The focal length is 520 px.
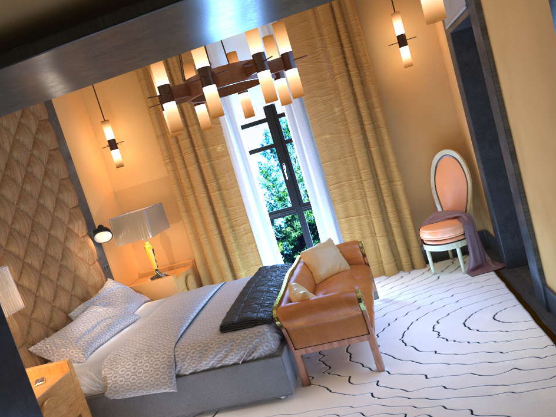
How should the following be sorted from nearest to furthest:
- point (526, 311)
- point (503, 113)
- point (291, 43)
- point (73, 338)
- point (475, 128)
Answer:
point (503, 113) < point (526, 311) < point (73, 338) < point (475, 128) < point (291, 43)

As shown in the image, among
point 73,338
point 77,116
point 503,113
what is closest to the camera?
point 503,113

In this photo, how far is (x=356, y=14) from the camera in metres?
5.19

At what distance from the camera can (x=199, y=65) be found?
129 inches

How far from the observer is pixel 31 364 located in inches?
157

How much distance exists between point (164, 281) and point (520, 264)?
347 centimetres

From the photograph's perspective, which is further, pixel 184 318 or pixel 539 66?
pixel 184 318

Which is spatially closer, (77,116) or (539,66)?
(539,66)

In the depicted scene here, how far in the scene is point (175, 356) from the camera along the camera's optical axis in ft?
11.8

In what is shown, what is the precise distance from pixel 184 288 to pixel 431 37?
3.64 meters

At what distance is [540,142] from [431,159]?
2.49 metres

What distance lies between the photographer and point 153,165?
5.98m

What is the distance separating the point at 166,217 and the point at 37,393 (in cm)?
302

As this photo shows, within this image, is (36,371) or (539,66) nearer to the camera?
(539,66)

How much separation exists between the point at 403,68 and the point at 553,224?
2.73m

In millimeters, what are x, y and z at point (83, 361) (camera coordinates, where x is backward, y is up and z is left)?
(-3898, -1147, 1455)

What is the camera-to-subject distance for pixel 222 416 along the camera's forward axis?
356 centimetres

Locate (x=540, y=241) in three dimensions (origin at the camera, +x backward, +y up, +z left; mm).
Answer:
(-3521, -221, -1779)

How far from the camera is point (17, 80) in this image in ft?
5.56

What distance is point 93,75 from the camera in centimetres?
194

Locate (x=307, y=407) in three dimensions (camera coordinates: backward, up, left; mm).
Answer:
(-3345, -1283, -188)

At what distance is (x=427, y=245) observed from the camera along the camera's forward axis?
504 centimetres

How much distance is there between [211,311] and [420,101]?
3.04m
